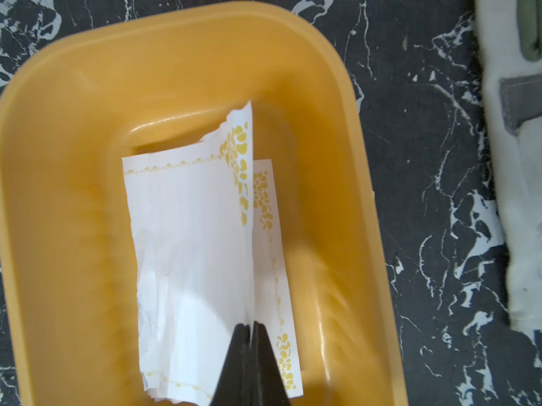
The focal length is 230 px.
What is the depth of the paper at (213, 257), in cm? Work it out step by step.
True size ≈ 9.4 cm
Endpoints: (138, 268), (281, 248)
Size in pixels = √((281 - 138)² + (268 - 248)²) = 144 px
Distance from the camera = focal length · true size / size in pixels = 230 · 9.4 / 144 = 15.0 cm
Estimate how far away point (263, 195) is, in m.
0.15
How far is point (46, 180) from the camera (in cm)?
11.7
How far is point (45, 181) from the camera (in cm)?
11.7
